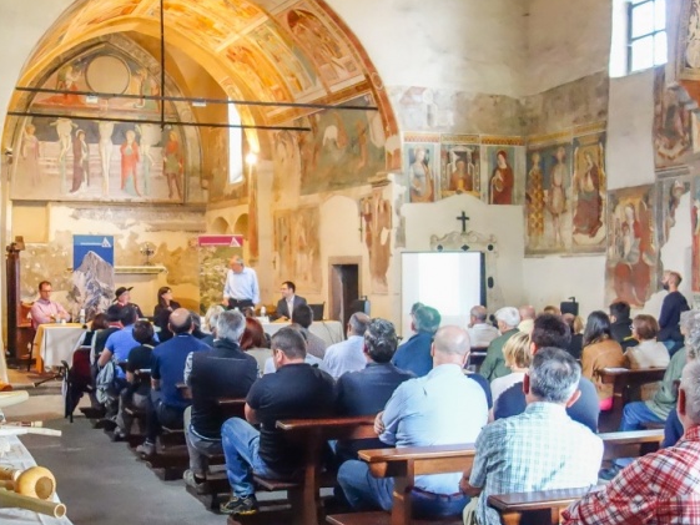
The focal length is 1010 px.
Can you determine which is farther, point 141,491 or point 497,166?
point 497,166

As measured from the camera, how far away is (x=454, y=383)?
16.8 feet

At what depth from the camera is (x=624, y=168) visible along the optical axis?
14.4 m

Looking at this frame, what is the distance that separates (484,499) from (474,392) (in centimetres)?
121

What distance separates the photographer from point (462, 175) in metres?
16.4

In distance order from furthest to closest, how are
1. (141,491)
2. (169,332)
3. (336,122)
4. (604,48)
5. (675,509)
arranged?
1. (336,122)
2. (604,48)
3. (169,332)
4. (141,491)
5. (675,509)

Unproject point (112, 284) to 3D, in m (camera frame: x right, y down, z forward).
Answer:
(-4.71, 0.45, 20.07)

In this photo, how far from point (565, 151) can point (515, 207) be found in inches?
54.9

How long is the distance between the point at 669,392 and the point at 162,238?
752 inches

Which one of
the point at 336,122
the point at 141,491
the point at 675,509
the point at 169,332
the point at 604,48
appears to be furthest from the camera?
the point at 336,122

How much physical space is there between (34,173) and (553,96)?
42.4 feet

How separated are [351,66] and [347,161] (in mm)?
1768

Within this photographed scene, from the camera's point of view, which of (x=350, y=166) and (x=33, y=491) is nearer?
(x=33, y=491)

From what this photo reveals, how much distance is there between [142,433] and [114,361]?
0.92m

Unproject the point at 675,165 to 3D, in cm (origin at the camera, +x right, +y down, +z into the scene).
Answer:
(430, -128, 1351)

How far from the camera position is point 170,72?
24248mm

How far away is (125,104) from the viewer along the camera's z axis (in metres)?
24.6

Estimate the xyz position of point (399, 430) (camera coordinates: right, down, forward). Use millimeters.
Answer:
(247, 833, 4998)

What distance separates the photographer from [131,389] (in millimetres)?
9665

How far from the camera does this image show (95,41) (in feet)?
76.9

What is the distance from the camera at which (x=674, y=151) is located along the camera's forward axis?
13.5 meters

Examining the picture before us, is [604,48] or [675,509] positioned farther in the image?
[604,48]

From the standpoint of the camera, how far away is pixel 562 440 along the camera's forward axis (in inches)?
153
